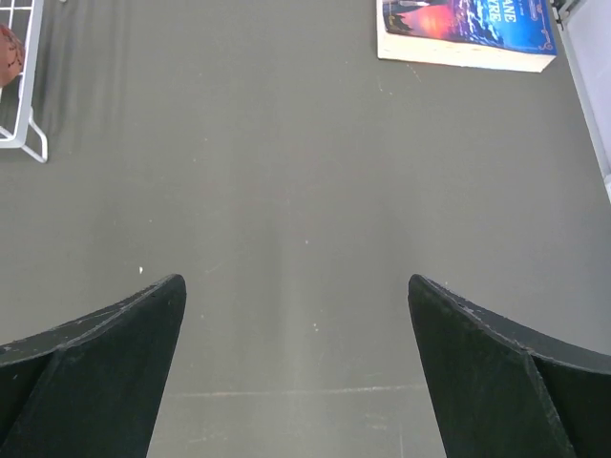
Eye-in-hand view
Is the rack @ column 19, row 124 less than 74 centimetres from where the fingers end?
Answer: yes
